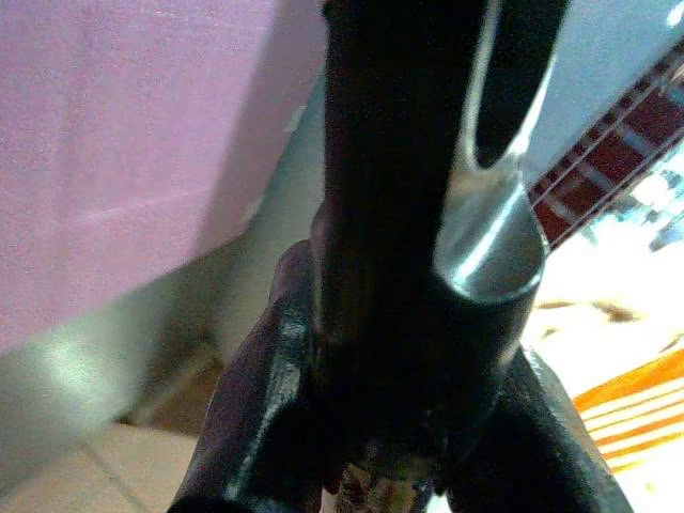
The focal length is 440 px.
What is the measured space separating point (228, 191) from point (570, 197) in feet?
1.34

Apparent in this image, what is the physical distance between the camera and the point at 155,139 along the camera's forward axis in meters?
0.36

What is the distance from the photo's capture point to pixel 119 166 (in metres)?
0.34

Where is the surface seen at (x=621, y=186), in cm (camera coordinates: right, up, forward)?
(30.5, 7.7, 47.5)

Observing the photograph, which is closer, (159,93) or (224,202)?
(159,93)

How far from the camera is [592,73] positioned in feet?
1.51

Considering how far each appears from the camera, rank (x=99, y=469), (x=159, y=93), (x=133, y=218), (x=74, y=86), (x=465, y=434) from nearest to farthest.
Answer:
(x=465, y=434)
(x=74, y=86)
(x=159, y=93)
(x=133, y=218)
(x=99, y=469)

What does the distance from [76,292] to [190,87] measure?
222 millimetres

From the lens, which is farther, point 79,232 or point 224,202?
point 224,202

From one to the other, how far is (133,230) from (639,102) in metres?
0.52

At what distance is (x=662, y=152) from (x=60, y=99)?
53.2 centimetres

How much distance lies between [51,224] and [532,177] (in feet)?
1.64

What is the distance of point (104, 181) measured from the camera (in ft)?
1.11

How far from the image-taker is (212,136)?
421mm

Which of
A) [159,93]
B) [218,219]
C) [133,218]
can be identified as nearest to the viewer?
[159,93]

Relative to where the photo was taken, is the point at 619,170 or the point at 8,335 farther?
the point at 619,170

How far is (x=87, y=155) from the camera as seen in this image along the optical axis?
0.31m

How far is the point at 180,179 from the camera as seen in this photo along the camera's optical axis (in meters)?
0.42

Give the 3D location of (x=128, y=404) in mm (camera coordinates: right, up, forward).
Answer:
(-401, -275, 800)

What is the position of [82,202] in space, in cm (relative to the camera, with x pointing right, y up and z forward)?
(-20.4, 4.2, 33.5)

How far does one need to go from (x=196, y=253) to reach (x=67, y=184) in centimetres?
26.4

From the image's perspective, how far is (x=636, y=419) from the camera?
1.07 metres

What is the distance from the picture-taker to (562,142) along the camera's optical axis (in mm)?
497
